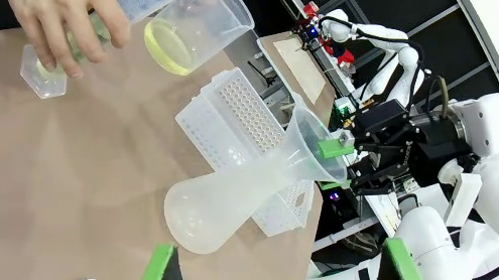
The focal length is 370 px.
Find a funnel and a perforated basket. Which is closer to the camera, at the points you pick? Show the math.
Funnel: at (208, 207), depth ≈ 42.6 cm
Perforated basket: at (235, 108), depth ≈ 75.2 cm
Depths: 42.6 < 75.2
Answer: funnel
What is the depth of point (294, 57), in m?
2.123
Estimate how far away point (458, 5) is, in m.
3.748
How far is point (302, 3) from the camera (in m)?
4.187
